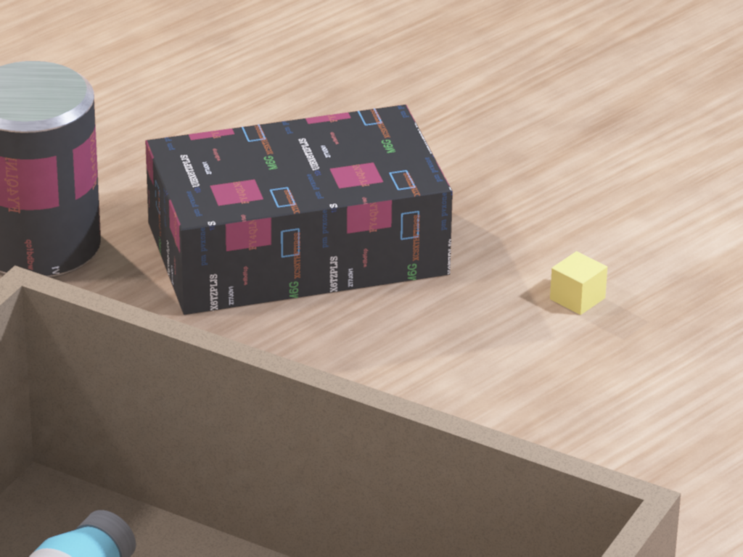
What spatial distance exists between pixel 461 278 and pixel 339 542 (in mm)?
280

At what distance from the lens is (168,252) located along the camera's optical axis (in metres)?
1.783

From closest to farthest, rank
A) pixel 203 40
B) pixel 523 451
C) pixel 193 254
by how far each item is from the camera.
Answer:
pixel 523 451 → pixel 193 254 → pixel 203 40

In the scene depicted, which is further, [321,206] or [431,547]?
[321,206]

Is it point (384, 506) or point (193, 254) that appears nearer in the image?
point (384, 506)

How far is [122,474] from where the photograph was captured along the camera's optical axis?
5.314 ft

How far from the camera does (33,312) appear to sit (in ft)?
5.211

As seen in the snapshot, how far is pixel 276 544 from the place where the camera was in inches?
62.54

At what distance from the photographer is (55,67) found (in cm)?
177.7

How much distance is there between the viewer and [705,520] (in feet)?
5.319

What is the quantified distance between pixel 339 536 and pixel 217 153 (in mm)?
320

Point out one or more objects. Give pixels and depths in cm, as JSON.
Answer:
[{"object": "block", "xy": [578, 283], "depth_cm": 176.0}]

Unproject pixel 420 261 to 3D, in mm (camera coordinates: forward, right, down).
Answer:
(1790, 29, -10)

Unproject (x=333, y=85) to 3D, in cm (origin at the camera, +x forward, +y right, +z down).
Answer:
(197.3, -2.5, -12.4)

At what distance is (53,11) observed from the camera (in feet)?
6.710

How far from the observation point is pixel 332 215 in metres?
1.753

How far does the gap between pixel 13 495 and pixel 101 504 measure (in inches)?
1.89

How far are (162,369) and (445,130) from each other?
423mm
